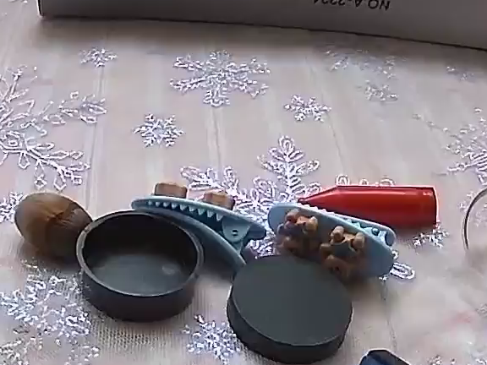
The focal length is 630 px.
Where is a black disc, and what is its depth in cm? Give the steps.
Position in the image: (287, 309)
Edge pixels: (230, 294), (349, 326)
Size in the image = sqrt((349 - 230)^2 + (326 - 294)^2) = 123 px
Physical size: about 3.3 cm
Distance from the camera = focal length * physical size / size in the image = 630 * 3.3 / 123 = 16.9 cm
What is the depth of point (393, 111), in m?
0.243
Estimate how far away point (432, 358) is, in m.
0.157
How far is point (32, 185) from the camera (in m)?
0.208
